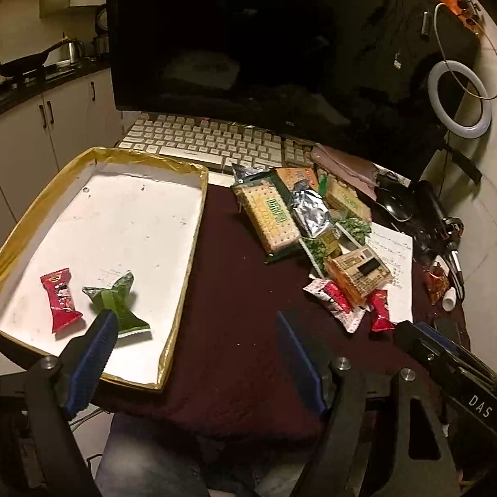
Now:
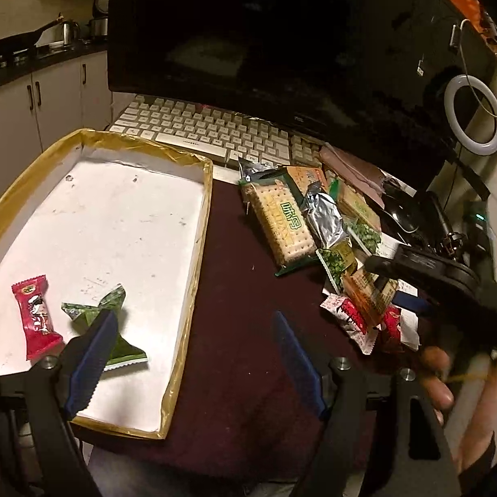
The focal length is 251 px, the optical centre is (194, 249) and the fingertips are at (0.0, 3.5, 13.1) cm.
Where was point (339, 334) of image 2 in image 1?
[324, 314]
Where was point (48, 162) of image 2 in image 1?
[67, 177]
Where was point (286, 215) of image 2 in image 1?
[272, 210]
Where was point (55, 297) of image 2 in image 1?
[76, 284]
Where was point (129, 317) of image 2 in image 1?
[137, 298]
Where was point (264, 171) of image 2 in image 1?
[256, 174]
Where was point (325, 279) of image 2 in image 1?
[311, 265]
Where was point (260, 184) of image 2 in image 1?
[248, 186]
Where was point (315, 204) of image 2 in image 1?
[300, 199]
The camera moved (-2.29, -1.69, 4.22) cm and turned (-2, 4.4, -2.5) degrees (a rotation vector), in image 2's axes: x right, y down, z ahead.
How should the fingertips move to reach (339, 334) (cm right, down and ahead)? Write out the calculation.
In image 1: (324, 314)
Lens distortion: too large to triangulate
Depth by eye ≈ 20.4 cm
Right of the camera ≈ 14.1 cm
Down from the camera ≈ 8.2 cm
From the fingertips = (right, down, depth) - fingertips = (14.1, 8.2, 20.4) - (0.0, 3.5, 13.1) = (14.1, 4.7, 7.3) cm
Between the fingers? no
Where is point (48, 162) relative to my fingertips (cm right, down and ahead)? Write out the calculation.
In image 1: (67, 177)
Lens distortion: too large to triangulate
Depth by eye ≈ 22.8 cm
Right of the camera ≈ -15.9 cm
Down from the camera ≈ -9.6 cm
From the fingertips = (right, down, depth) - fingertips = (-15.9, -9.6, 22.8) - (0.0, 3.5, 13.1) = (-15.9, -13.1, 9.7) cm
Between the fingers? no
